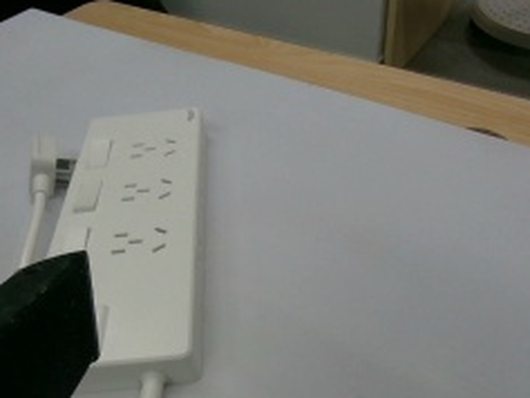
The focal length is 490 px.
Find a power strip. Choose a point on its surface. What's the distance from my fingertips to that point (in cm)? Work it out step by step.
Where the fingertips would meet: at (308, 265), depth ≈ 11.2 cm
Power strip: at (130, 213), depth ≈ 29.5 cm
Forward = object depth − fingertip depth = 29.5 − 11.2 = 18.3 cm
Right of the fingertips ≈ -9.3 cm
Down from the fingertips ≈ -2.0 cm
Straight-line distance = √(forward² + right² + down²) = √(18.3² + (-9.3)² + (-2.0)²) = 20.6 cm
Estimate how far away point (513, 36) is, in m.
1.576
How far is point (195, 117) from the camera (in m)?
0.363
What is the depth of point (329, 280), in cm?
28.0
